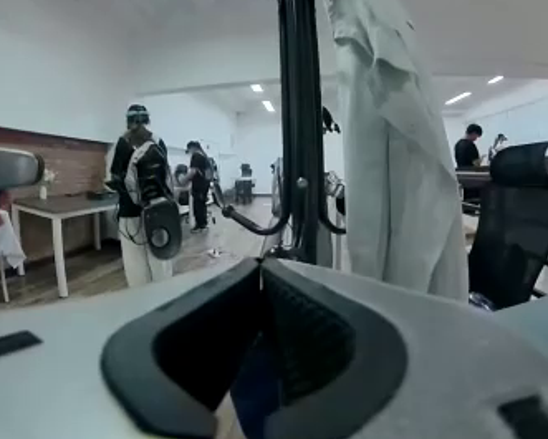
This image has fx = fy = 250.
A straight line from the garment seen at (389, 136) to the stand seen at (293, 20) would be 0.20 m long.
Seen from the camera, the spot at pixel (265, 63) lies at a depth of 2.57 m.
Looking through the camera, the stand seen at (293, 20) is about 0.24 m away.
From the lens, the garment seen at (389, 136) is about 0.31 m away.
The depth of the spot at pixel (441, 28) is 2.16 m.
